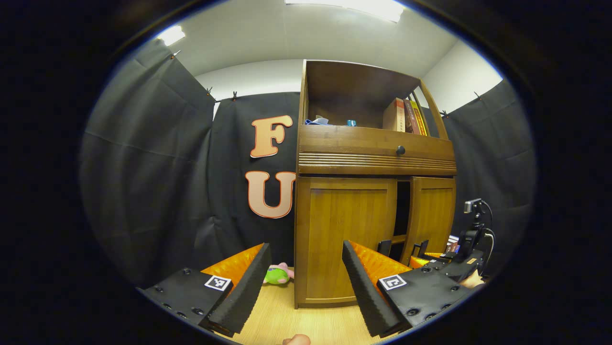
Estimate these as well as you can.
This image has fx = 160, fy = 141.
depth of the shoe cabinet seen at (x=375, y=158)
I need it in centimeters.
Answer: 38.0 centimeters.
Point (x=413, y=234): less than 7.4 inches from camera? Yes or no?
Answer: no
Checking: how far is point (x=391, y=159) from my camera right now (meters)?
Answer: I'd estimate 0.377 meters.
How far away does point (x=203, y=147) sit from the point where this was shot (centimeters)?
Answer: It's roughly 81.8 centimeters from the lens.
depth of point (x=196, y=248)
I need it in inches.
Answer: Roughly 24.3 inches.
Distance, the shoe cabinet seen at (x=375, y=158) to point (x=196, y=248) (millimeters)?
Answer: Around 1013 millimeters.
